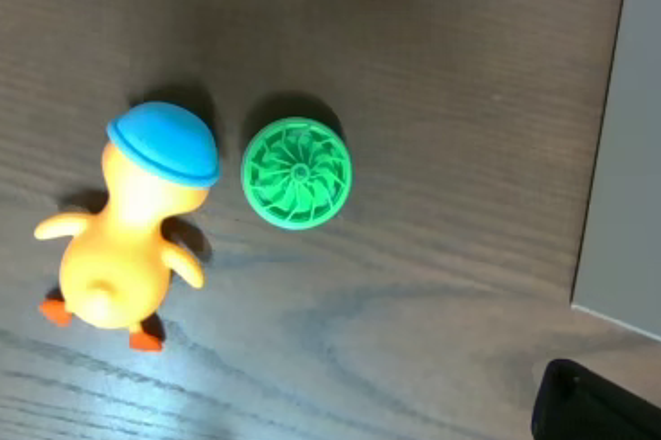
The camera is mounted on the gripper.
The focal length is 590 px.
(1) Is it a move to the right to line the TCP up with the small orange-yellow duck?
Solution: No
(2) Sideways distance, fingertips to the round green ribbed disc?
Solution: 0.9 in right
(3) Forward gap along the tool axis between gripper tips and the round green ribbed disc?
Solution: 6.9 in
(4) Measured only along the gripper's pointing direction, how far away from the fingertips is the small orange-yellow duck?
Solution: 5.6 in
